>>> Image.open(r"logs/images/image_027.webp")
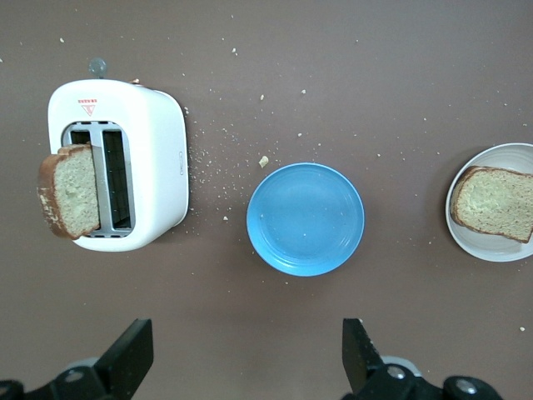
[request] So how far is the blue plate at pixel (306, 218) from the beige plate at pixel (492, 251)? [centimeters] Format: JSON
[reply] {"answer_cm": 32.8}
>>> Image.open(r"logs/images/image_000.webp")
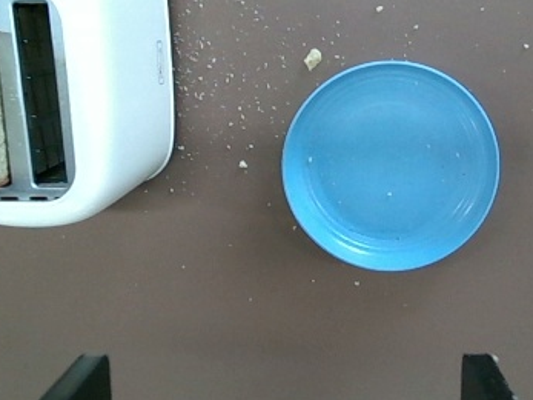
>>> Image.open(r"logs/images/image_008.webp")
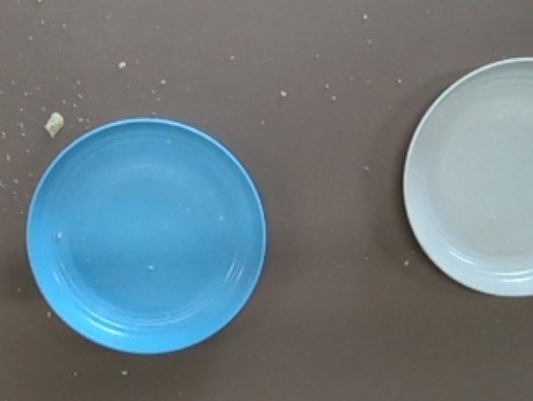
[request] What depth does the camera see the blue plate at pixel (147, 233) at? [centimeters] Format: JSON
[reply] {"answer_cm": 57.9}
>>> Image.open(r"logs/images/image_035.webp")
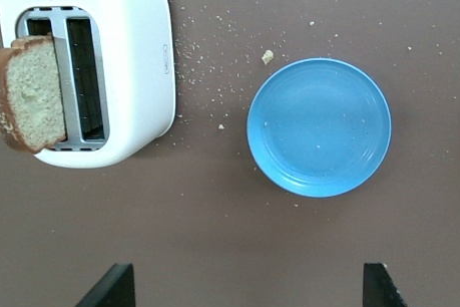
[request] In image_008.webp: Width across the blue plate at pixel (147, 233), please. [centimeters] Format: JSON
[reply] {"answer_cm": 19.9}
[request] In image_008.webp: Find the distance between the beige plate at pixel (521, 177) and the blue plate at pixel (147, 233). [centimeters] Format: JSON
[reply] {"answer_cm": 32.1}
